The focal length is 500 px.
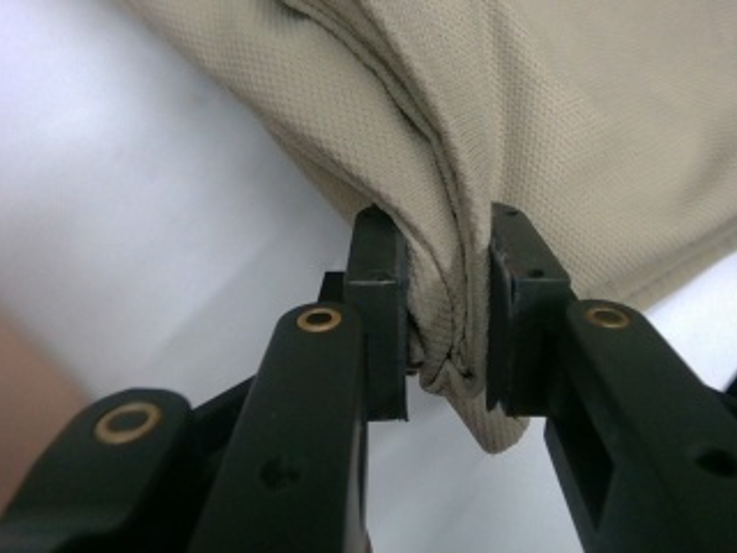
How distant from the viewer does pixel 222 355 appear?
0.455ft

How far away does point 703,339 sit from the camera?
0.14 meters

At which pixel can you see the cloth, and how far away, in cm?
[567, 127], 11.7 cm

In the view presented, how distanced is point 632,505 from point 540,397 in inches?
1.24

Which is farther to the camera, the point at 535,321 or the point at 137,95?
the point at 137,95

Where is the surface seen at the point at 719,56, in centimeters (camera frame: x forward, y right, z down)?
(13.6, 10.2, -6.4)

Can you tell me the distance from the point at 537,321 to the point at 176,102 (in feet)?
0.37

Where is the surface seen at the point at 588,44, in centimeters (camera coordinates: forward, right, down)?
(13.1, 6.0, -6.3)

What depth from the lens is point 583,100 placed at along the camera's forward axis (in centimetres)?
12.1

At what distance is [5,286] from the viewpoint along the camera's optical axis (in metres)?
0.14

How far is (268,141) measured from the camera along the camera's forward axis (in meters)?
0.14

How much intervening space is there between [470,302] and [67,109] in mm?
119

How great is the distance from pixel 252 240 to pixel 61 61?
69mm

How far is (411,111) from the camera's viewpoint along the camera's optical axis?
0.326 feet

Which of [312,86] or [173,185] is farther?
[173,185]

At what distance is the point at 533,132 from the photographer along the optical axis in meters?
0.12

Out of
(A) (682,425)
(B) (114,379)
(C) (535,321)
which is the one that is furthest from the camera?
(B) (114,379)

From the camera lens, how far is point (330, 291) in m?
0.10
